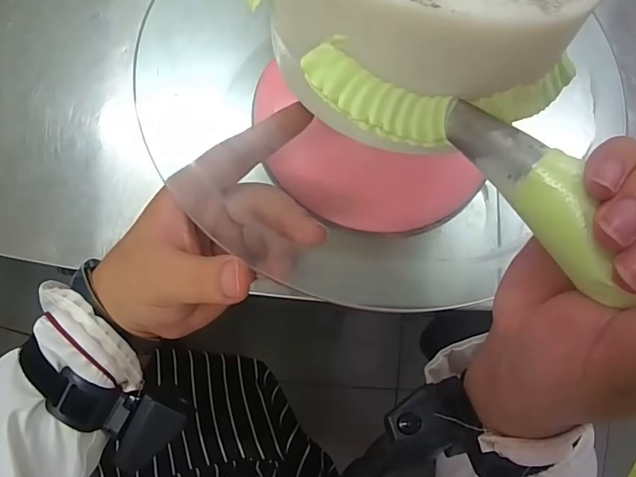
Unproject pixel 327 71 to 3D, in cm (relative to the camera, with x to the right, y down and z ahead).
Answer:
(0.3, -6.1, 16.5)

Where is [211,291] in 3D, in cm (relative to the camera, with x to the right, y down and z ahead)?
(-4.8, 2.4, 20.6)

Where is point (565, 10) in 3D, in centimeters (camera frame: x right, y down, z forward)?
(8.2, -7.3, 12.5)

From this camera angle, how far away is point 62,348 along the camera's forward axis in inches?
9.42

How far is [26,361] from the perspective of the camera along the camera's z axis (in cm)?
25.0

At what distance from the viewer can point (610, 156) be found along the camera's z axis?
0.401 feet

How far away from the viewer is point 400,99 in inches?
6.55

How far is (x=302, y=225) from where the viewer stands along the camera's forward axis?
0.22 meters

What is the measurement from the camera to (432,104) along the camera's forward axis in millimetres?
166

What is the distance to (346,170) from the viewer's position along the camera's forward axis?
0.27 metres

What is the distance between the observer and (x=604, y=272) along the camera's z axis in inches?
4.68

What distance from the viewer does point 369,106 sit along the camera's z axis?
168 millimetres
